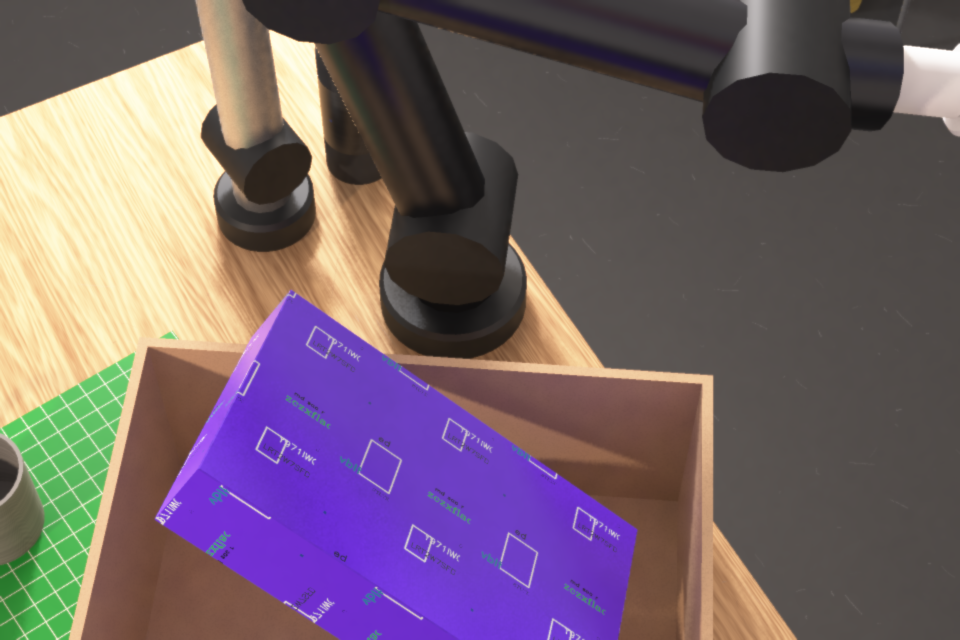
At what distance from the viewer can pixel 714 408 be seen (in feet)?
7.638

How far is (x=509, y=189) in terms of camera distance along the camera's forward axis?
1316 millimetres

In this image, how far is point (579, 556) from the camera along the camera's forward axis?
3.645 feet

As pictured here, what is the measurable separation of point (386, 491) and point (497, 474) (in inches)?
4.00

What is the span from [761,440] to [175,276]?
1.097m

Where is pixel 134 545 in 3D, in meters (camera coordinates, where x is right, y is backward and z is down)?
(-0.241, -1.183, 0.157)

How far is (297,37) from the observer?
1.105 metres

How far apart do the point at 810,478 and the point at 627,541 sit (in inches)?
45.93

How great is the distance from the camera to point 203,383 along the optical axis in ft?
3.994

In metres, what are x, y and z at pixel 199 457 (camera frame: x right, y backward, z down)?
(-0.162, -0.984, 0.080)

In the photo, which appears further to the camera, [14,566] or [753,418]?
[753,418]

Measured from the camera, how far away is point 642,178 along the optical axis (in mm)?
2561

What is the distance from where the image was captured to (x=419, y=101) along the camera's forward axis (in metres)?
1.182

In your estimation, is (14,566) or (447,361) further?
(14,566)

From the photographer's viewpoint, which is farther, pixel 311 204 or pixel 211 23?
pixel 311 204

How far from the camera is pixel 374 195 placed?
1480 mm

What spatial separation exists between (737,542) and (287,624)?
1.080 m
